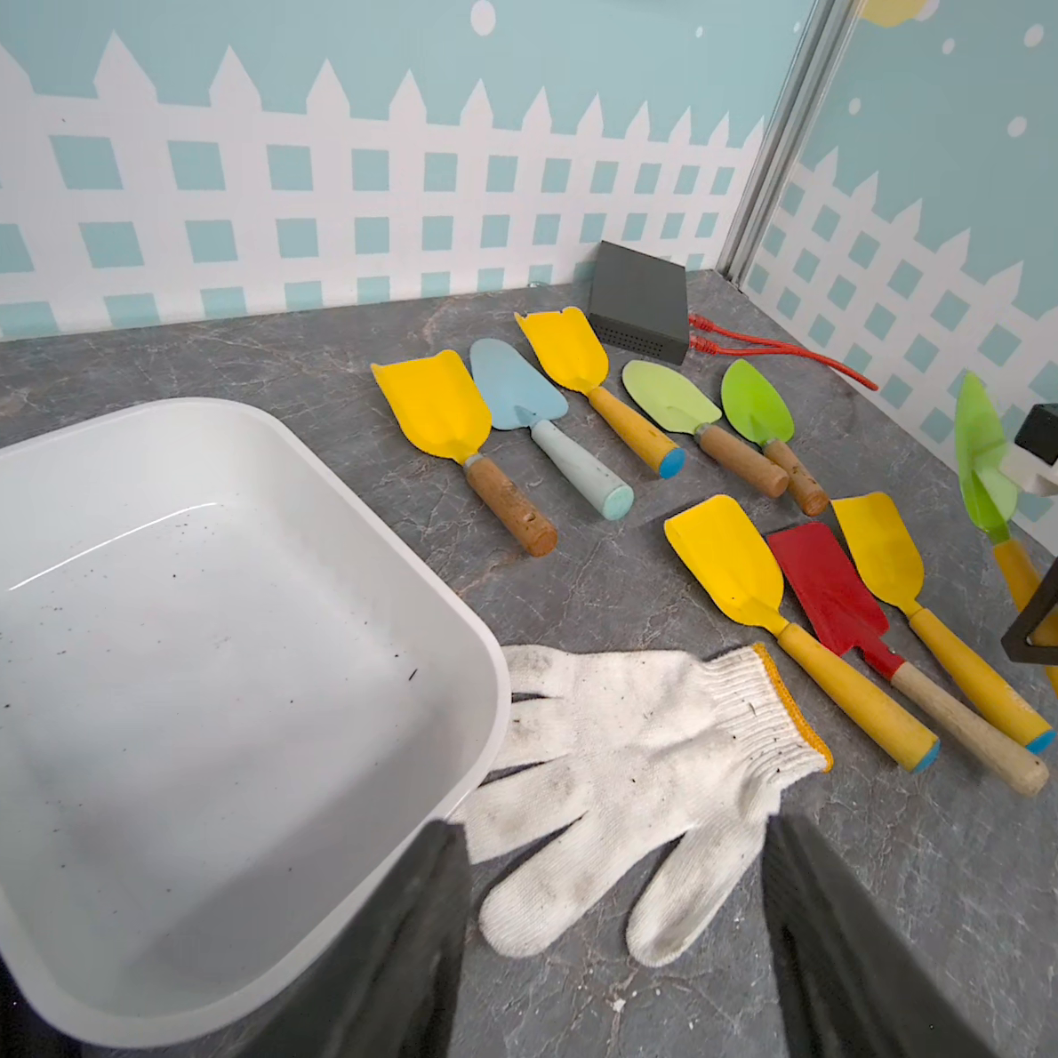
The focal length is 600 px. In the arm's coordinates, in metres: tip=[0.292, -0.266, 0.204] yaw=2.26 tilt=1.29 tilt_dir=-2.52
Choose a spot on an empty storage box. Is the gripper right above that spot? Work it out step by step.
Empty storage box: at (153, 646)
Going straight down, the gripper lands at: (485, 1042)
Error right in the image ≈ -0.178 m
Error up in the image ≈ 0.131 m
Image right, in the arm's axes = (cos(yaw), sin(yaw)) = (cos(2.26), sin(2.26)) = (-0.636, 0.772)
Image up, in the arm's axes = (-sin(yaw), cos(yaw)) = (-0.772, -0.636)
Move = error right × image right + error up × image up = -0.178 × (-0.636, 0.772) + 0.131 × (-0.772, -0.636) = (0.012, -0.221) m
New position = tip + move = (0.292, -0.266) + (0.012, -0.221) = (0.304, -0.487) m
Length of the move = √(0.012² + (-0.221)²) = 0.221 m
Lined up (within 0.02 m)? 0.221 ≥ 0.02, so no
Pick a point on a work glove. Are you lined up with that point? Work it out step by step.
Work glove: at (632, 738)
Going straight down, the gripper lands at: (485, 1042)
Error right in the image ≈ 0.059 m
Error up in the image ≈ 0.117 m
Image right, in the arm's axes = (cos(yaw), sin(yaw)) = (cos(2.26), sin(2.26)) = (-0.636, 0.772)
Image up, in the arm's axes = (-sin(yaw), cos(yaw)) = (-0.772, -0.636)
Move = error right × image right + error up × image up = 0.059 × (-0.636, 0.772) + 0.117 × (-0.772, -0.636) = (-0.128, -0.029) m
New position = tip + move = (0.292, -0.266) + (-0.128, -0.029) = (0.164, -0.295) m
Length of the move = √((-0.128)² + (-0.029)²) = 0.131 m
Lined up (within 0.02 m)? 0.131 ≥ 0.02, so no
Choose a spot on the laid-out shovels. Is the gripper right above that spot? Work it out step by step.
Laid-out shovels: at (885, 554)
Going straight down, the gripper lands at: (485, 1042)
Error right in the image ≈ 0.266 m
Error up in the image ≈ 0.282 m
Image right, in the arm's axes = (cos(yaw), sin(yaw)) = (cos(2.26), sin(2.26)) = (-0.636, 0.772)
Image up, in the arm's axes = (-sin(yaw), cos(yaw)) = (-0.772, -0.636)
Move = error right × image right + error up × image up = 0.266 × (-0.636, 0.772) + 0.282 × (-0.772, -0.636) = (-0.387, 0.026) m
New position = tip + move = (0.292, -0.266) + (-0.387, 0.026) = (-0.095, -0.240) m
Length of the move = √((-0.387)² + 0.026²) = 0.388 m
Lined up (within 0.02 m)? 0.388 ≥ 0.02, so no
